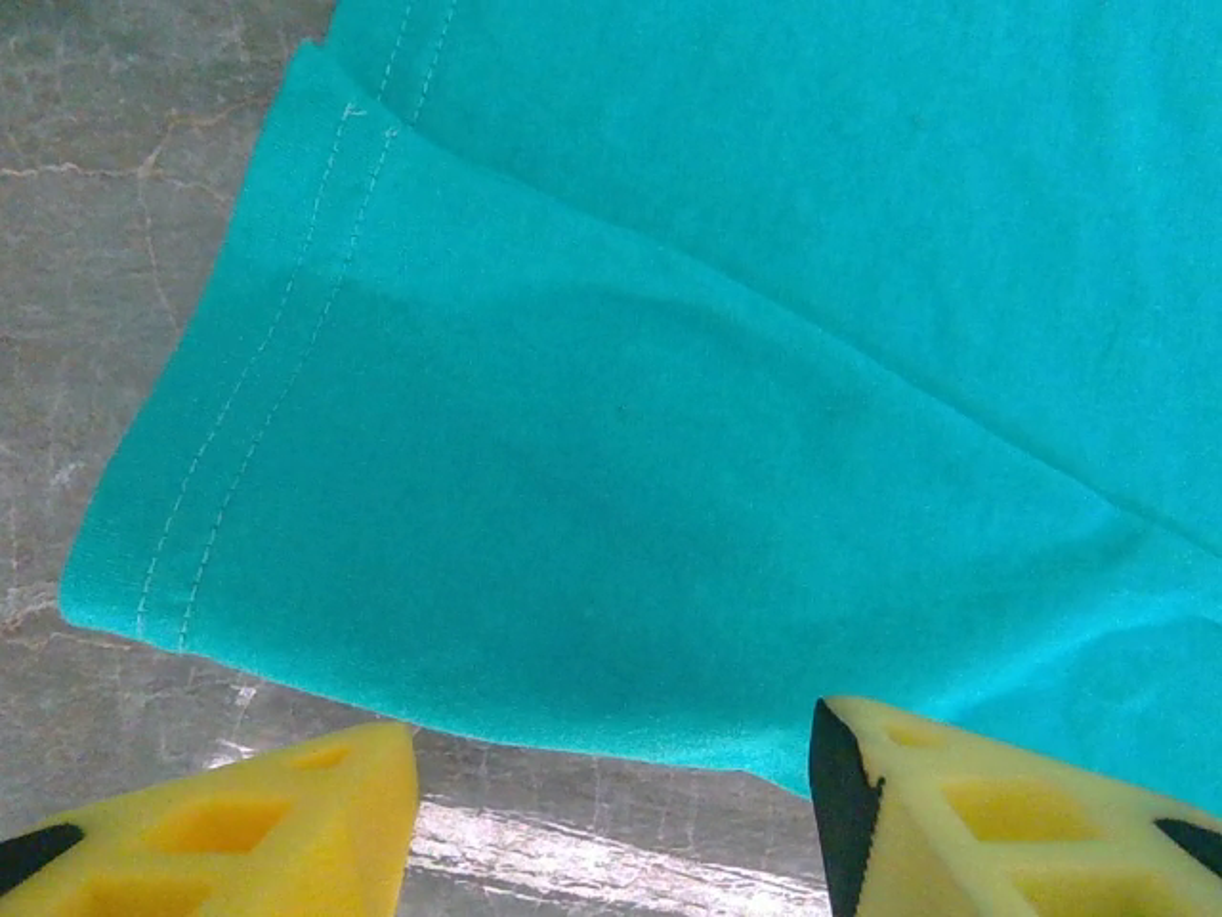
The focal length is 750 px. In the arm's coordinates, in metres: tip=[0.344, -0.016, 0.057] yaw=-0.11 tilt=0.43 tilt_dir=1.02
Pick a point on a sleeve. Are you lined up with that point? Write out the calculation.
Sleeve: pixel (575, 518)
Where the gripper would land: (572, 646)
Offset right in the image ≈ 0.002 m
Offset up in the image ≈ 0.022 m
Image right, in the arm's axes = (cos(yaw), sin(yaw)) = (cos(-0.11), sin(-0.11)) = (0.994, -0.110)
Image up, in the arm's axes = (-sin(yaw), cos(yaw)) = (0.110, 0.994)
Move = offset right × image right + offset up × image up = 0.002 × (0.994, -0.110) + 0.022 × (0.110, 0.994) = (0.004, 0.022) m
Goal = tip + move = (0.344, -0.016) + (0.004, 0.022) = (0.348, 0.006) m
Length of the move = √(0.004² + 0.022²) = 0.022 m
Lined up (within 0.02 m)? 0.022 ≥ 0.02, so no
